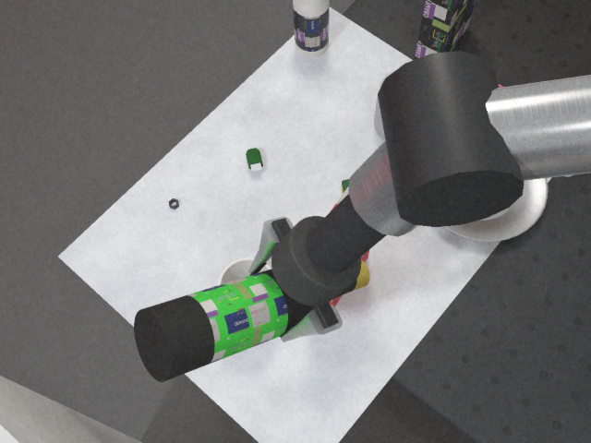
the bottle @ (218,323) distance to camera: 53.9cm
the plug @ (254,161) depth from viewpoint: 94.0cm
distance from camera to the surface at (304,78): 101.4cm
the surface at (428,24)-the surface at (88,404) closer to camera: The surface at (428,24)
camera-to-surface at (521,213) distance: 89.9cm
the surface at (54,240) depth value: 179.7cm
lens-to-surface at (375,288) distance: 87.4cm
